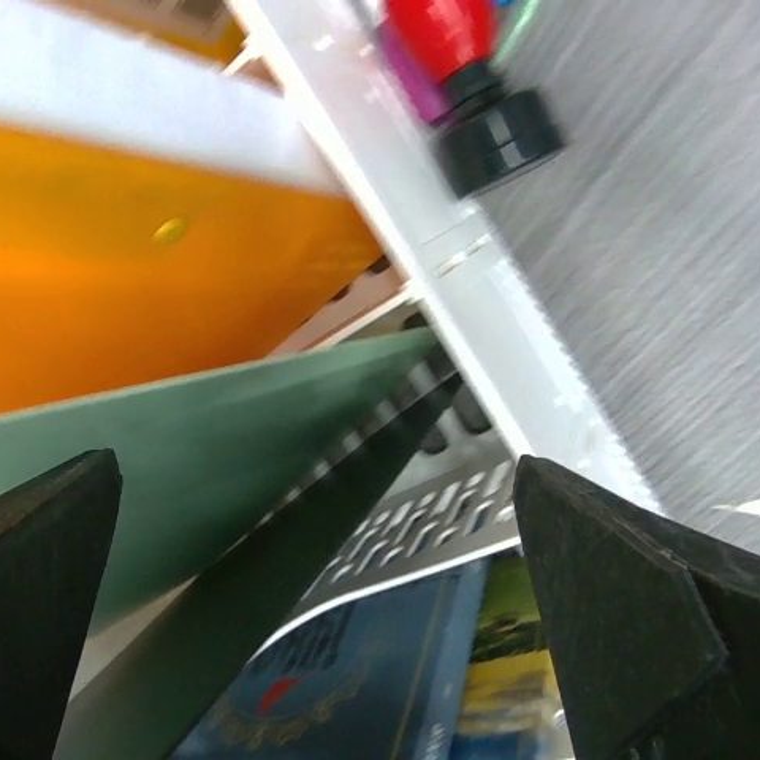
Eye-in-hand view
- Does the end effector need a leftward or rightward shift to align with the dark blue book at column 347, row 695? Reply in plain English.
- Going by the photo, right.
